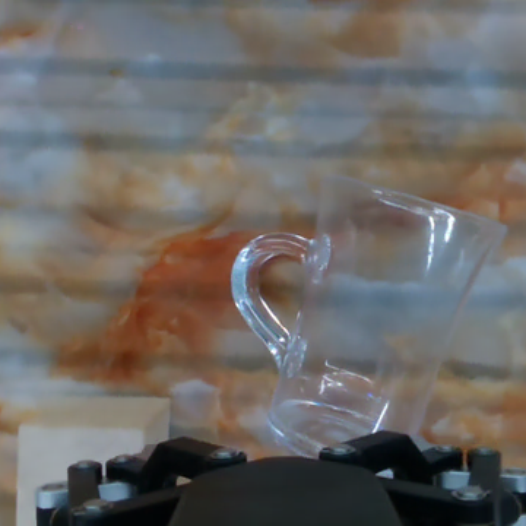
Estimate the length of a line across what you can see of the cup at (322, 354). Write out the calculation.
True span ≈ 15.4 cm
Opposite edges: (282, 446), (394, 192)
Span in the image = √((394 − 282)² + (446 − 192)²) = 278 px
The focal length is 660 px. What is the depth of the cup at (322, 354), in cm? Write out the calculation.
Depth = focal length × true span ÷ span in the image = 660 × 15.4 ÷ 278 = 36.6 cm
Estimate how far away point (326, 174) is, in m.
0.365
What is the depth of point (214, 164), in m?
0.367
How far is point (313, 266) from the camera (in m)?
0.366
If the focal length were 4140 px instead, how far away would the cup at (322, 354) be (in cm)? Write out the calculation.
Depth = focal length × true span ÷ span in the image = 4140 × 15.4 ÷ 278 = 229.3 cm
